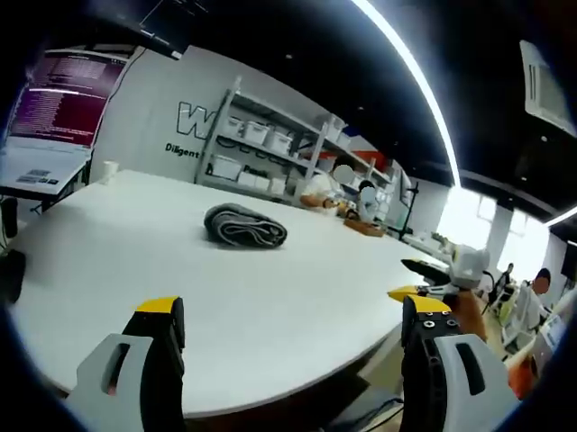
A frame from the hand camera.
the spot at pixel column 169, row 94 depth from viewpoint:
72.2in
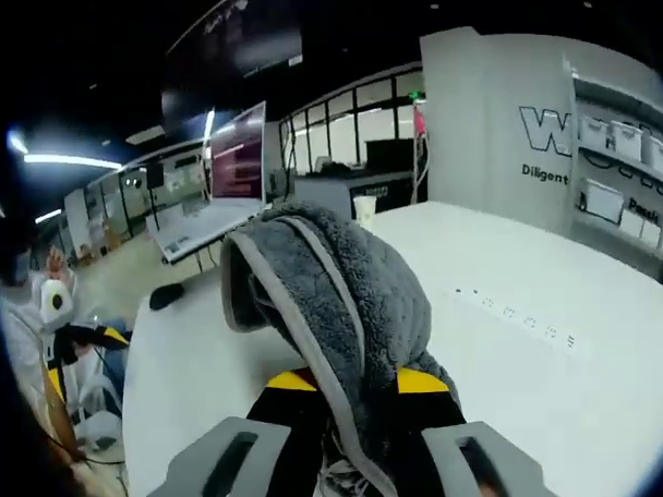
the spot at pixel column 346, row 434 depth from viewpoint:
2.6in
